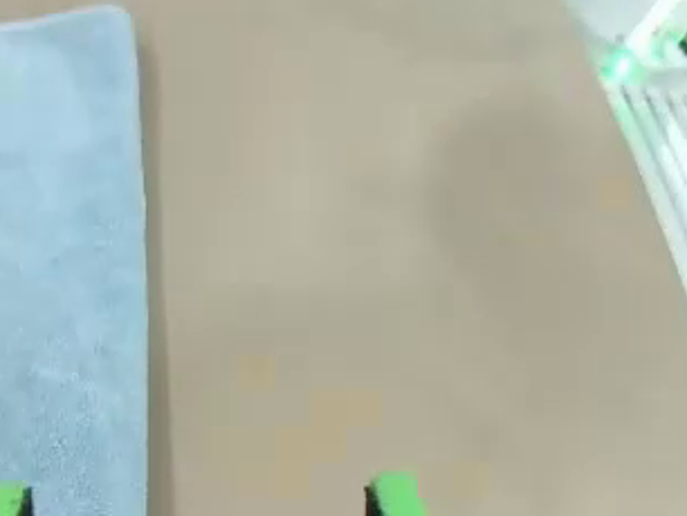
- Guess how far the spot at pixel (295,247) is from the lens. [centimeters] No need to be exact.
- 43 centimeters
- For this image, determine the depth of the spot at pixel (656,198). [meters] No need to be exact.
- 0.74 meters
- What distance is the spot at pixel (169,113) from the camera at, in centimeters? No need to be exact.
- 46 centimeters
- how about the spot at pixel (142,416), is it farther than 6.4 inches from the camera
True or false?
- true
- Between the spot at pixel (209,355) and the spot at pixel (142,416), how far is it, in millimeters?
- 47 millimeters
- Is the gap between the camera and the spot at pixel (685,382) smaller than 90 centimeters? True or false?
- true
